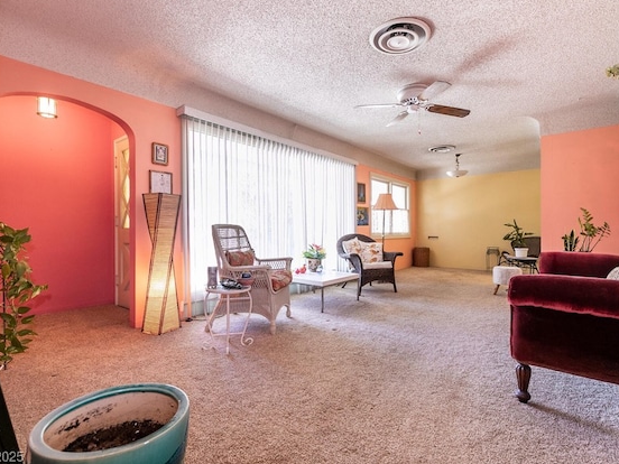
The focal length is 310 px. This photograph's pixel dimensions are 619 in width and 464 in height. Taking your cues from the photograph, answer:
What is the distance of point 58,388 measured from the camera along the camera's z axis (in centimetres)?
197

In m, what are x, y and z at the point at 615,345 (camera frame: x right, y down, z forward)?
(1.49, 0.55, 1.47)

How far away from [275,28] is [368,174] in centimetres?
435

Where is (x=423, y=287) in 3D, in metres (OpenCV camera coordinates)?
(1.91, 0.93, 5.14)

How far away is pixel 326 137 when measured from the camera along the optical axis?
5391mm

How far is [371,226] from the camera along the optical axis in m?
6.68

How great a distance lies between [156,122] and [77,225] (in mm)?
1760

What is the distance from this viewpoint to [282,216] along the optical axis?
448cm

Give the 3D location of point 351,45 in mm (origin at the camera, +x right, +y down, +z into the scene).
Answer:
(364, -1595, 2642)

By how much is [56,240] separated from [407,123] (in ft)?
16.0

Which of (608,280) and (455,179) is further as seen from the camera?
(455,179)

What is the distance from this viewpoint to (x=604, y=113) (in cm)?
380

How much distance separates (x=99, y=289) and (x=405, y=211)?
6.61 metres

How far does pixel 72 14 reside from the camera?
231 cm

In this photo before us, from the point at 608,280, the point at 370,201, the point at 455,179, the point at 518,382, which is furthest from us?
the point at 455,179

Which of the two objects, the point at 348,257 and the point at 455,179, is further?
the point at 455,179

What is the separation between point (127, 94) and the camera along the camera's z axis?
121 inches

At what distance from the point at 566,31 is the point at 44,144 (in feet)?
17.2

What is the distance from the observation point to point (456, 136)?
5.21m

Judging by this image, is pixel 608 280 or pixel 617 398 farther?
pixel 617 398

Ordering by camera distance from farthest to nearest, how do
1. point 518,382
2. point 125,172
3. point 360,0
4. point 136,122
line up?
1. point 125,172
2. point 136,122
3. point 360,0
4. point 518,382

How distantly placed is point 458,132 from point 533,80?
73.2 inches

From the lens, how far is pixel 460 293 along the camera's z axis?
467 cm
